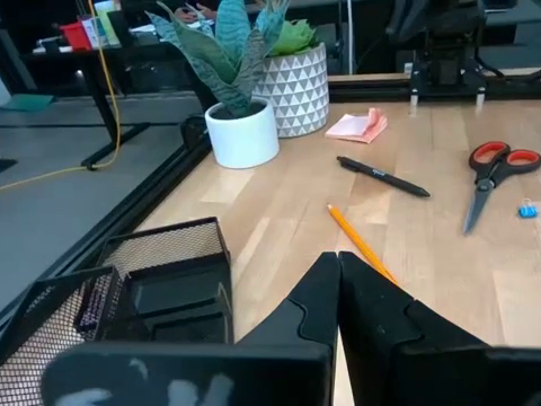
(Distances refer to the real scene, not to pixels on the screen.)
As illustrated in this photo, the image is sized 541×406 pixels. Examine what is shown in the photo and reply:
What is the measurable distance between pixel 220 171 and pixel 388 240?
27.5 centimetres

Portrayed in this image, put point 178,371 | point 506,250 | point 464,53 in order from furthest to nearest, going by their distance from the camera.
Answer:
point 464,53 → point 506,250 → point 178,371

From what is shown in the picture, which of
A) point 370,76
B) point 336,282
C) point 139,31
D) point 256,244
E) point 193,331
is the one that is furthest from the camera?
point 139,31

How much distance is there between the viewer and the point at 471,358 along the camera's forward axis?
0.115ft

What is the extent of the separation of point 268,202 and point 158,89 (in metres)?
3.690

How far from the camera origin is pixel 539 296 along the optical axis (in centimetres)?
27.7

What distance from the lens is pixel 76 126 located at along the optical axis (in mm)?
3554

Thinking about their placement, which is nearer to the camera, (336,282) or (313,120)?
(336,282)

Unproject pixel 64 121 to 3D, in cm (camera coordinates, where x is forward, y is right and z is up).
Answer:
(373.1, -203.3, 81.0)

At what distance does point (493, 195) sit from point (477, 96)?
29.0 cm

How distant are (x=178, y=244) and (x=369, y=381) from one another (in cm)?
30.9

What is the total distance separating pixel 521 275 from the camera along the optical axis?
29.6 centimetres

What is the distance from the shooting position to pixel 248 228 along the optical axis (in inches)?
16.36

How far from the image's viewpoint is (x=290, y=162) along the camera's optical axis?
0.531m

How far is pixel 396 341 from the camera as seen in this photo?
0.186 feet

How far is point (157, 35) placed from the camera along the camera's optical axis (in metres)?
2.179

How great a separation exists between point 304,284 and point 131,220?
0.407m

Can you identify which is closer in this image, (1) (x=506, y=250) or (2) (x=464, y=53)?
(1) (x=506, y=250)

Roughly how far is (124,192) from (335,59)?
176.1 centimetres

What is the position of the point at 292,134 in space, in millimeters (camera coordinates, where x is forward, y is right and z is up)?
(594, 36, 111)

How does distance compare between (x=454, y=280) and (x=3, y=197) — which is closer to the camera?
(x=454, y=280)

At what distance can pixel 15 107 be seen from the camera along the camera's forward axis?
4.278 m

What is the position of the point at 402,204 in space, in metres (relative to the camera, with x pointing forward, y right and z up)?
(0.405, 0.150, -0.002)
